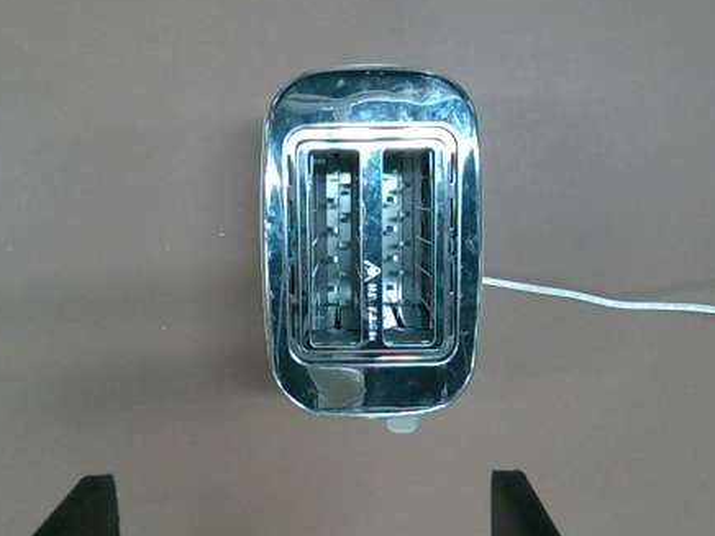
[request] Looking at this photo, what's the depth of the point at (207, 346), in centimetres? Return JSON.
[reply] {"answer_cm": 63.3}
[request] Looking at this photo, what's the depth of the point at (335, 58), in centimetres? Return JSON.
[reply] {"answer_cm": 59.8}
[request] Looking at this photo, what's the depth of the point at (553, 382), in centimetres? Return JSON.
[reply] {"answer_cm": 64.3}
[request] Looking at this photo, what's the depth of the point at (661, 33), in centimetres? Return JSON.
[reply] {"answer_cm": 60.0}
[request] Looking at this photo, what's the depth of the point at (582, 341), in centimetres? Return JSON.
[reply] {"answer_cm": 63.8}
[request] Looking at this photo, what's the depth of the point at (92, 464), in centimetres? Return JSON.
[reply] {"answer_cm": 64.7}
